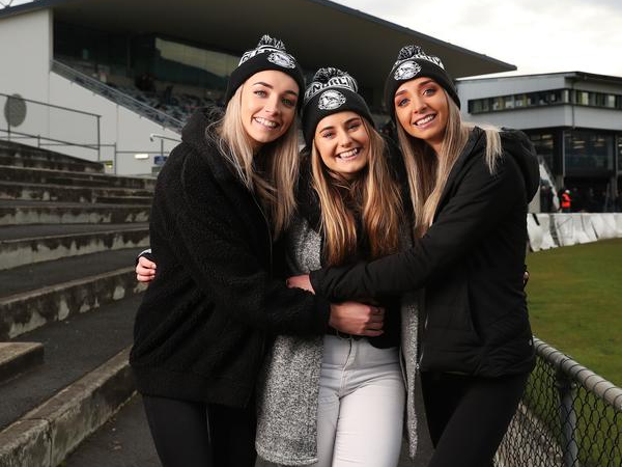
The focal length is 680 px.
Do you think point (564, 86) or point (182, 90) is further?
point (564, 86)

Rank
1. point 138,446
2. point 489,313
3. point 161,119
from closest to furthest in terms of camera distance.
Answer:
point 489,313 < point 138,446 < point 161,119

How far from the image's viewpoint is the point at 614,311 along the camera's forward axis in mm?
8569

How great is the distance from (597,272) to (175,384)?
11.8 metres

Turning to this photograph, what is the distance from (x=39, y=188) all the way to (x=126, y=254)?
2.62 meters

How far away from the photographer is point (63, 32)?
29386 millimetres

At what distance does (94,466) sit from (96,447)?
0.25m

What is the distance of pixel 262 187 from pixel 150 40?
3245 centimetres

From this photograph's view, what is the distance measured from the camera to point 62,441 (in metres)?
3.58

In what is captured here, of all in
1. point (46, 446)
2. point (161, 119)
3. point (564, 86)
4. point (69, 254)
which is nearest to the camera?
point (46, 446)

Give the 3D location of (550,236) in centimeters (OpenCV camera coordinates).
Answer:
(666, 7, 1883)

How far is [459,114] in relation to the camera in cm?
250

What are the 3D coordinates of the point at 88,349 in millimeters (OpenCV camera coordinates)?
(-1633, 849, 5044)

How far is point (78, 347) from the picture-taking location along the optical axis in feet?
16.7

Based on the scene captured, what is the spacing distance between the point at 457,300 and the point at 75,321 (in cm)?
447

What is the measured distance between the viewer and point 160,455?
229 centimetres

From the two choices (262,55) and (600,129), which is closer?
(262,55)

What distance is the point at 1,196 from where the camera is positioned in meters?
9.77

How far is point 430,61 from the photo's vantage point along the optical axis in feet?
8.24

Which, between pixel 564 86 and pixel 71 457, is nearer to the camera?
pixel 71 457

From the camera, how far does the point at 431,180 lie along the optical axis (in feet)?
8.29

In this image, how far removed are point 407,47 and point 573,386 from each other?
1.47 metres

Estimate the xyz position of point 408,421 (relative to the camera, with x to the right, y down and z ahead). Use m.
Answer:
(0.35, 0.67, 2.43)
